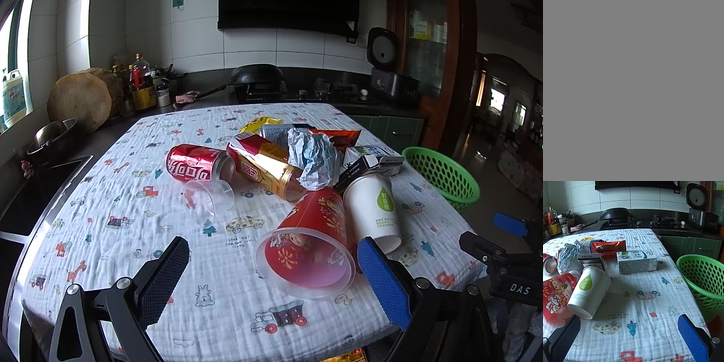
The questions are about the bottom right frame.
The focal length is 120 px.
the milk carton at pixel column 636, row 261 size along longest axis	108 mm.
